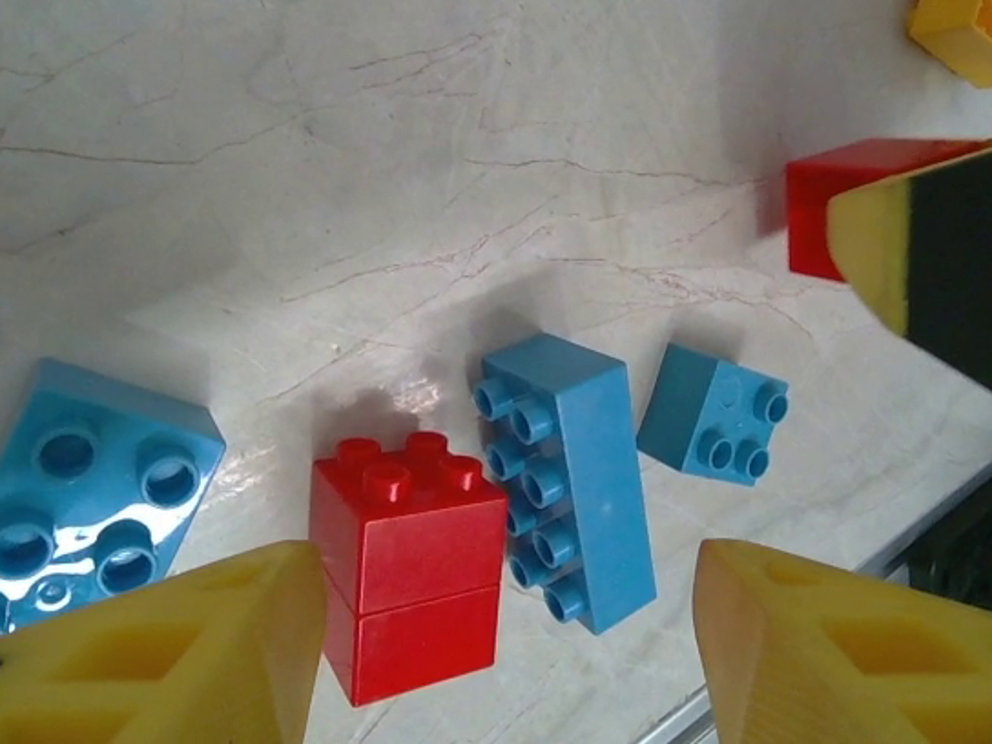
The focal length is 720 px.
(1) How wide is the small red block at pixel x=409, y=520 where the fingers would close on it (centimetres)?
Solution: 4 cm
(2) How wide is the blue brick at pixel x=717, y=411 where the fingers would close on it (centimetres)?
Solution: 4 cm
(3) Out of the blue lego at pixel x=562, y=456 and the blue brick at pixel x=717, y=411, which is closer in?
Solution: the blue lego
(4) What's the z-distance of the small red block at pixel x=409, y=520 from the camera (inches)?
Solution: 5 in
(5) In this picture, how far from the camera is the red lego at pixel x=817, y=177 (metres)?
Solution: 0.19 m
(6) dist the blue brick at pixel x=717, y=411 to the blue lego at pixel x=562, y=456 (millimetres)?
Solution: 60 mm
